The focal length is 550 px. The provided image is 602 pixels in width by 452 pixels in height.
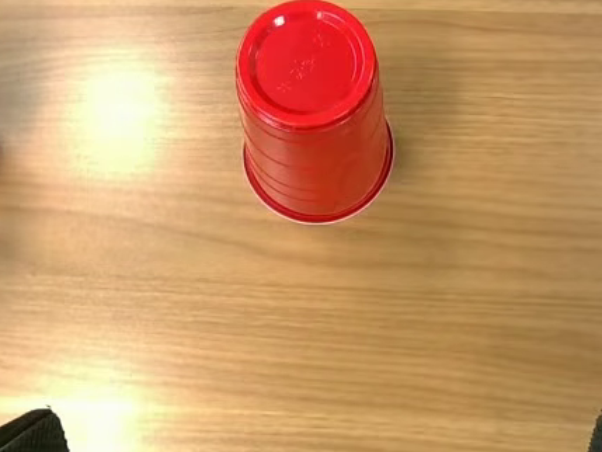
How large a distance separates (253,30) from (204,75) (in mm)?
129

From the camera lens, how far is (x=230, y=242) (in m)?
0.340

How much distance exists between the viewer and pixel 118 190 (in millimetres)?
353

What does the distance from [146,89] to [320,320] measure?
19.0 centimetres

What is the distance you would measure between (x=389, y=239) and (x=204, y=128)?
13.9 cm

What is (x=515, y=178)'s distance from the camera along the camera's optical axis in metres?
0.334

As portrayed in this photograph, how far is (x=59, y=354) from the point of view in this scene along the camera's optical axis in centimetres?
33.3

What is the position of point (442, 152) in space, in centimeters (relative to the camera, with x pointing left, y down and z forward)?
(-8.9, -4.6, 34.1)

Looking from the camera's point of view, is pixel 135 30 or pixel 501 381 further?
pixel 135 30

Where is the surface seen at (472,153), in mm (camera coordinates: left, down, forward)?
(-108, -45, 339)

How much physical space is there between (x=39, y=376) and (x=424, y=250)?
0.802ft

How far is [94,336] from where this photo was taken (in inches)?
13.14

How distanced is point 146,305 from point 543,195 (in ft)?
0.830

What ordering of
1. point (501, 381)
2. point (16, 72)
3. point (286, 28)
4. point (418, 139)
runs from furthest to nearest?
1. point (16, 72)
2. point (418, 139)
3. point (501, 381)
4. point (286, 28)

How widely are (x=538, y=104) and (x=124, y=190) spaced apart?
0.885ft

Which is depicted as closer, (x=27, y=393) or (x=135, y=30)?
(x=27, y=393)

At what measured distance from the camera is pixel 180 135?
0.357 metres

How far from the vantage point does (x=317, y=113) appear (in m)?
0.235

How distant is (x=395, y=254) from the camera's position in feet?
1.081

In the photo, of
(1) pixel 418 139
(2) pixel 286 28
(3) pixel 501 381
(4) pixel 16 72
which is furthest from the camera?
(4) pixel 16 72

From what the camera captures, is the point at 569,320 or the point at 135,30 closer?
the point at 569,320

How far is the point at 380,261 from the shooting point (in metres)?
0.329

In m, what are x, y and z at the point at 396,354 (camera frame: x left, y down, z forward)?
(-0.056, 0.076, 0.317)
